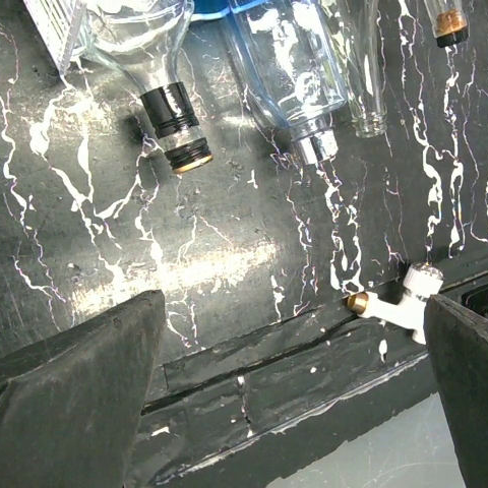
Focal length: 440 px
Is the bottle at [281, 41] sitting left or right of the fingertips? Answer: Left, no doubt.
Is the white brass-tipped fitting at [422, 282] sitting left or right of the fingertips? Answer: Right, no doubt.
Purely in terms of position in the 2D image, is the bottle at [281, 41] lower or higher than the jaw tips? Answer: The bottle at [281, 41] is higher in the 2D image.
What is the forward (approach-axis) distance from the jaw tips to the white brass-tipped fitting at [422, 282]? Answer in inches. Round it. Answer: Approximately 7 inches.
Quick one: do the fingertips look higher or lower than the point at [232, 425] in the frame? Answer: The fingertips are higher in the frame.
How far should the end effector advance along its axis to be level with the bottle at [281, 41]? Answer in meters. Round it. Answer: Looks like 0.22 meters.
